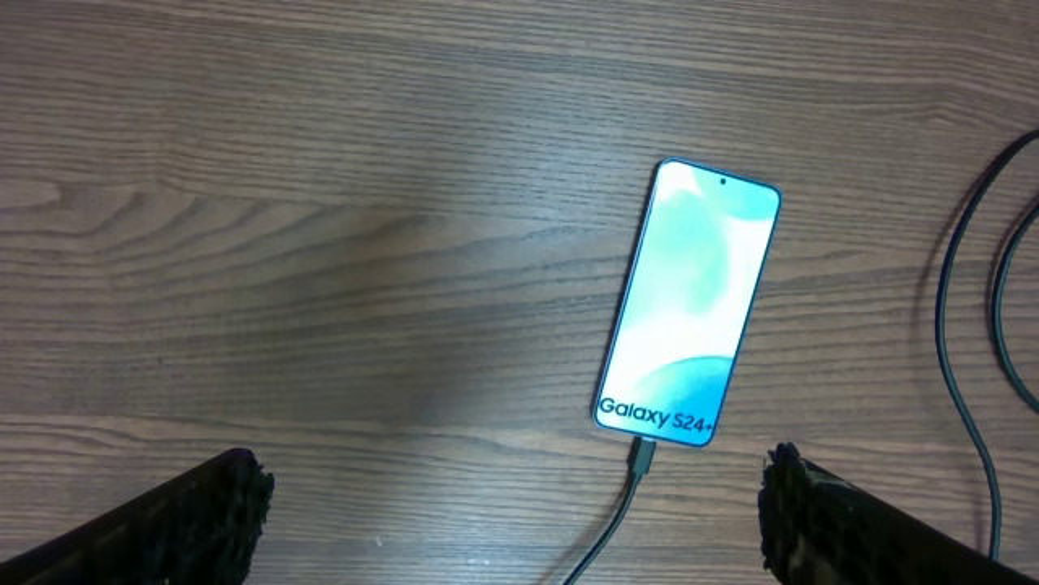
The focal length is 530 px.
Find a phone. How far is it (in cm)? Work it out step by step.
Pixel: (711, 210)
Edge pixels: (651, 437), (722, 171)
Size in pixels = √((722 − 651)² + (437 − 171)²) = 275 px
Physical size ≈ 15.9 cm
Distance = focal length × physical size ÷ size in pixels = 530 × 15.9 ÷ 275 = 30.6 cm
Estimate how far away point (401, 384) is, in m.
0.301
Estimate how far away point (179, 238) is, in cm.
28.0
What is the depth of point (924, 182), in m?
0.318
